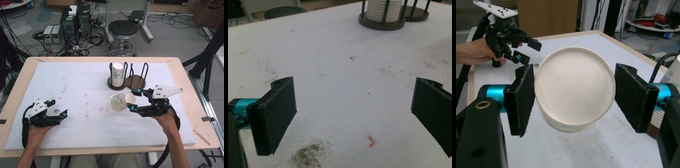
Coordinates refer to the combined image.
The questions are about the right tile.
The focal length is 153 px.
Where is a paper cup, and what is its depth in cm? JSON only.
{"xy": [574, 91], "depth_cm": 10.3}
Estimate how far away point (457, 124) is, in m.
0.070
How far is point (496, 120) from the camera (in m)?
0.060
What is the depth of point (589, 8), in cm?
209.9
